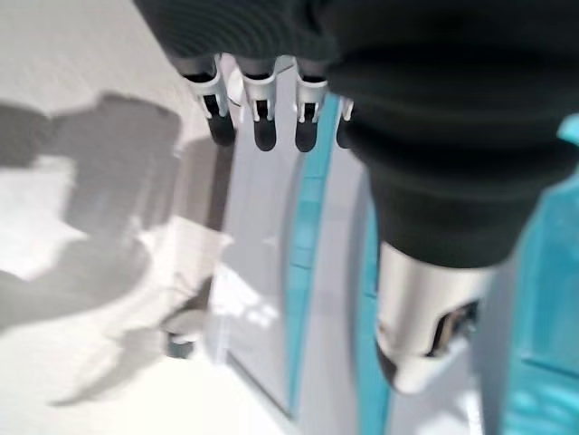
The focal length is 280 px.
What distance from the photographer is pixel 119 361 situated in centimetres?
51.6

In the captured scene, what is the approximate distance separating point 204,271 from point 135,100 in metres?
0.344

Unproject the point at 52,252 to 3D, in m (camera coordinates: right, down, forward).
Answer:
(-0.377, 0.020, 0.454)

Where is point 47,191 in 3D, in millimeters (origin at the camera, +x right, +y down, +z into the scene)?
(-379, -77, 447)

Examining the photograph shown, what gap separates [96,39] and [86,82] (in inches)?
2.97

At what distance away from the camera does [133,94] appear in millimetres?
504

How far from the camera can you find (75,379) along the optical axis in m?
0.480

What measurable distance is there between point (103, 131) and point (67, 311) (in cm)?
31.0

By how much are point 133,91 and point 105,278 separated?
1.112 ft

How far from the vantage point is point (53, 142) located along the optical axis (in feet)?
1.470

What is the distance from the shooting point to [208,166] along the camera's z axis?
22.98 inches

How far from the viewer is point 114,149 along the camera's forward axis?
19.46 inches

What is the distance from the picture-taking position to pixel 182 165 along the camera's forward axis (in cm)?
55.7

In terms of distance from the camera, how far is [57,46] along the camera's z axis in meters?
0.441

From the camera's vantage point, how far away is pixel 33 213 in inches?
17.22

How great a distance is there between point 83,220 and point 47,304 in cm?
14.5

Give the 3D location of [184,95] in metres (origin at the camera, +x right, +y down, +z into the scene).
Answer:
(-0.198, -0.283, 0.549)

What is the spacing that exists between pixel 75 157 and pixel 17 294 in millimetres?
234
